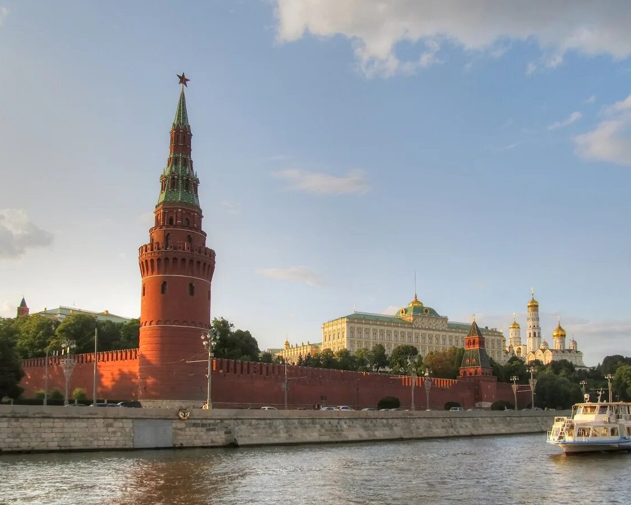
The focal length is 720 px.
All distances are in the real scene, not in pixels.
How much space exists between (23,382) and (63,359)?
13452 mm

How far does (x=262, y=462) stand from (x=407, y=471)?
655cm

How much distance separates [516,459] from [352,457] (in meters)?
8.83

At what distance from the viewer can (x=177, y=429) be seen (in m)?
37.2

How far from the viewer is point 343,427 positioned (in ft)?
147

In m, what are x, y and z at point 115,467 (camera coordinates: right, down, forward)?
(-8.02, 8.62, 28.76)

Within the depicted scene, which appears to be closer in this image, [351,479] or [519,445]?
[351,479]

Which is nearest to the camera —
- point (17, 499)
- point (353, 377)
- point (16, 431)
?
point (17, 499)

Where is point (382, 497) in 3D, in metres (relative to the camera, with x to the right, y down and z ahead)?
(2.19, 8.04, 23.48)

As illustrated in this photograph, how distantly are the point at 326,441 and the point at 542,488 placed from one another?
18.8 m

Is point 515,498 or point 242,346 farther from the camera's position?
point 242,346

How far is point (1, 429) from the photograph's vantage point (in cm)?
3201

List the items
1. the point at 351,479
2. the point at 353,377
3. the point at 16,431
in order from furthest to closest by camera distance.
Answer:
the point at 353,377 → the point at 16,431 → the point at 351,479

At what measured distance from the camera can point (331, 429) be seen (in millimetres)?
44186

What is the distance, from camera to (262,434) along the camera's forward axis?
4053 centimetres

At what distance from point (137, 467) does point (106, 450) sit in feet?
20.6

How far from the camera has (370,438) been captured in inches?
1807

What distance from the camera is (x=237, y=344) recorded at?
72943 mm

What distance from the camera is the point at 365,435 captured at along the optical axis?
4587cm

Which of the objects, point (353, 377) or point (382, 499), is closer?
point (382, 499)

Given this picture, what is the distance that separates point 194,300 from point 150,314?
3318 millimetres

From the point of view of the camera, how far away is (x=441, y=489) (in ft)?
84.0

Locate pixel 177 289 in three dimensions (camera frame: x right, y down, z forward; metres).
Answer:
(-10.07, 2.68, 52.45)
